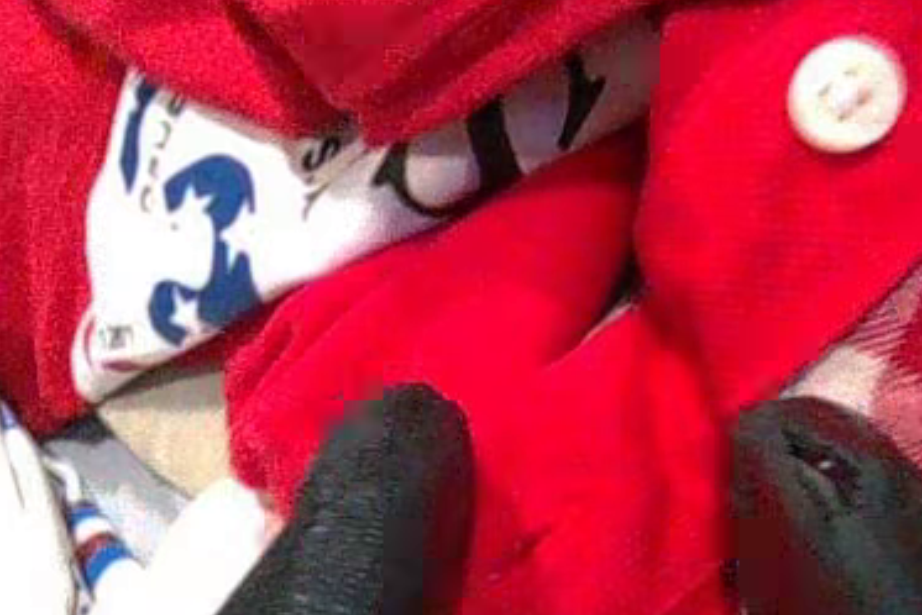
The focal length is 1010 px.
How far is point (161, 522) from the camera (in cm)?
24.5
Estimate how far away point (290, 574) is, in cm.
7.0
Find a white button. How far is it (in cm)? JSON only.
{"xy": [846, 95], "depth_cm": 9.7}
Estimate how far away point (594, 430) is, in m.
0.114
